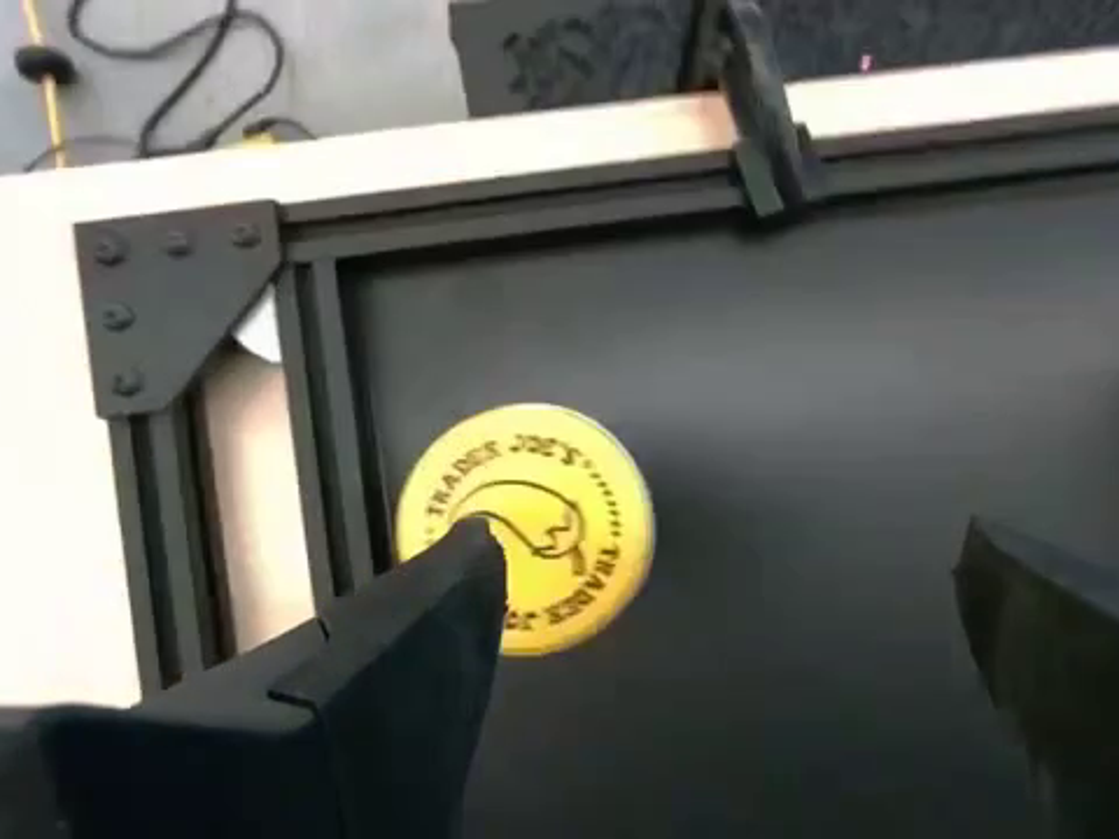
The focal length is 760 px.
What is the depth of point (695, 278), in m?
0.257
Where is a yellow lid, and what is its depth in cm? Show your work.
Pixel: (525, 534)
Endpoints: (439, 437), (626, 605)
Size in the image = √((626 − 439)² + (605 − 437)²) = 251 px
Actual size ≈ 4.8 cm
Distance = focal length × actual size / size in the image = 760 × 4.8 / 251 = 14.5 cm
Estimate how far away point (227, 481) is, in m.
0.248
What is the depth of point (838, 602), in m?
0.256
